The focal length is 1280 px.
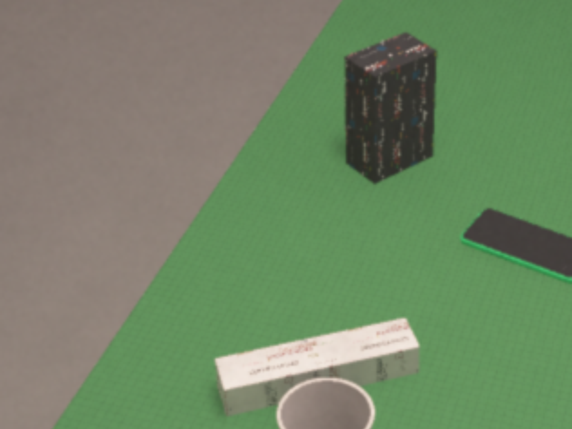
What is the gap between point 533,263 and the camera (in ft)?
4.679

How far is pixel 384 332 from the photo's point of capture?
4.281 ft

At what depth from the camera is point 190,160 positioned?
2.960m

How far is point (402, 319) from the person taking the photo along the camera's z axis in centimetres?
131.8

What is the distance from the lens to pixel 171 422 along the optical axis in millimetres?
1273

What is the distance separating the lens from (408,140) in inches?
61.64

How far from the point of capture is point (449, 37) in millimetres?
1849

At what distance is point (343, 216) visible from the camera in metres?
1.522

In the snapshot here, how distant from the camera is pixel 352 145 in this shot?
1.576 meters
